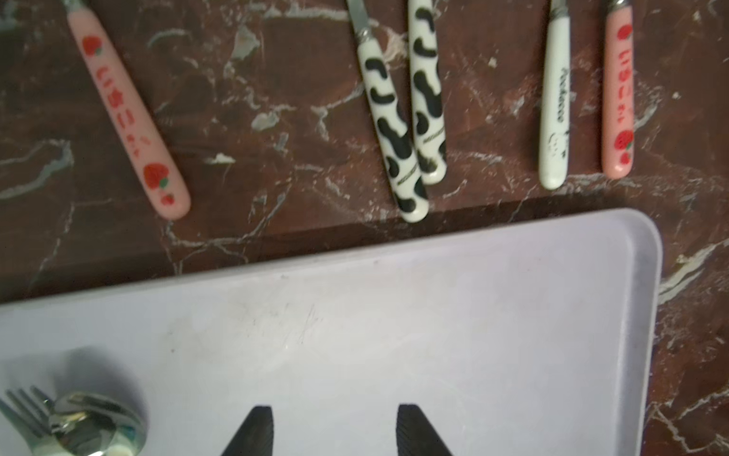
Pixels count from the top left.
At what distance from the camera does the spoon near (x=95, y=427) appear? No need to be exact. 5 inches
At what distance from the camera does the tray near (x=471, y=323) appear? No need to be exact. 8 inches
At what distance from the camera does point (x=19, y=439) appear? No need to be exact. 5 inches
At what distance from the camera does point (x=630, y=41) appear? No need to be exact. 7 inches
